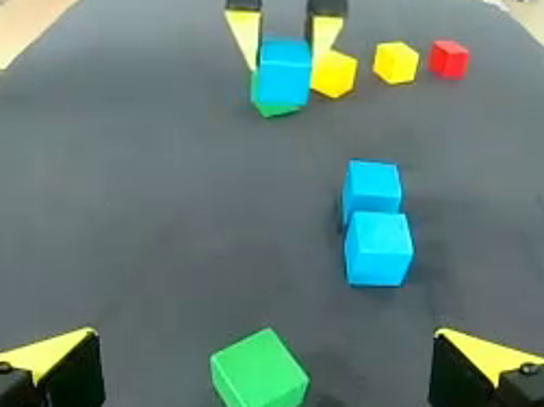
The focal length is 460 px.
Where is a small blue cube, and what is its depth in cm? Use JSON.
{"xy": [378, 237], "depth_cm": 23.6}
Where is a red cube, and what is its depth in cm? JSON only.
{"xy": [449, 61], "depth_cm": 44.7}
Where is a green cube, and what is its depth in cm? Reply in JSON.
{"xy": [256, 375], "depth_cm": 17.0}
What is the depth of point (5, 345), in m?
0.19
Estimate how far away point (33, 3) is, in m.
2.68
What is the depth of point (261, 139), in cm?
34.4
